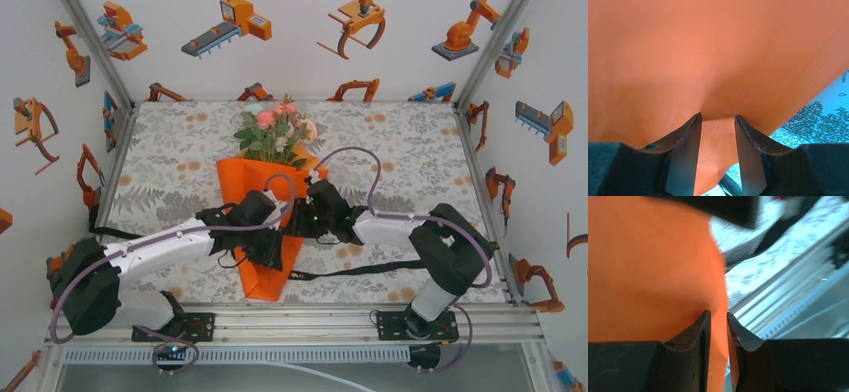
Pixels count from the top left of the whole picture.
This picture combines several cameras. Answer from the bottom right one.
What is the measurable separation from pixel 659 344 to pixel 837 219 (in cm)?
33.8

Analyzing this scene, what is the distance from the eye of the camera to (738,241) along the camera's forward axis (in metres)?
0.198

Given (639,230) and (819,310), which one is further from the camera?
(819,310)

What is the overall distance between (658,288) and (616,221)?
70mm

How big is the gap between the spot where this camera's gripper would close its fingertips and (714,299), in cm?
5.3

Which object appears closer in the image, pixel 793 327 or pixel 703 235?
pixel 703 235

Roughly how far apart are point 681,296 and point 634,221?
0.086 m

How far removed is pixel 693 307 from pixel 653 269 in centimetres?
6.2

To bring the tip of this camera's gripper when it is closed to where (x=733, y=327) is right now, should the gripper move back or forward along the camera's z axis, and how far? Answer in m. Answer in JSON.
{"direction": "back", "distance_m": 0.048}

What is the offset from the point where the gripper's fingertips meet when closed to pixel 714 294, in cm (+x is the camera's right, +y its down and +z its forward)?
(-0.5, -1.9, 5.0)

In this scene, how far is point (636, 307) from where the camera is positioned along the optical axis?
16.8cm

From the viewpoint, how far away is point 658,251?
0.160 metres

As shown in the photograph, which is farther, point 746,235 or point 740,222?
point 746,235

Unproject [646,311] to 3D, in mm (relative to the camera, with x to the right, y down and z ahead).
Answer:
(-77, 19, 173)

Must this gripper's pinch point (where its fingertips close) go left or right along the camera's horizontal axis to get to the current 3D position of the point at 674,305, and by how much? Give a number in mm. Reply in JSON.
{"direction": "left", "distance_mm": 51}

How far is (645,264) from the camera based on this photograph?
15.9cm

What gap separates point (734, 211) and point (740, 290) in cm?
16.2

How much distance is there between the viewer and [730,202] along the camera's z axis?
0.269 ft

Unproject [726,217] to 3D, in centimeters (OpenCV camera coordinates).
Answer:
(0.5, -4.1, 8.4)

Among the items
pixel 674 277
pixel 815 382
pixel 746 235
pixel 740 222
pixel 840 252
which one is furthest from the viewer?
pixel 840 252

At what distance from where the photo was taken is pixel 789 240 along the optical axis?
23.6cm

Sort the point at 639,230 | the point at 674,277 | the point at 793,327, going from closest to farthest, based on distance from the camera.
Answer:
1. the point at 639,230
2. the point at 674,277
3. the point at 793,327

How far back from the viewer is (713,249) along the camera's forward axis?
0.185 metres

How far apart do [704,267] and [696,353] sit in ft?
0.432

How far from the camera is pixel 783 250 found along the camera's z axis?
0.788ft

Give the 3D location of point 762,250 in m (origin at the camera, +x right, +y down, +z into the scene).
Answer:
(0.063, -0.060, 0.222)

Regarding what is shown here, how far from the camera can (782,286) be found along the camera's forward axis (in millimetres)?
280
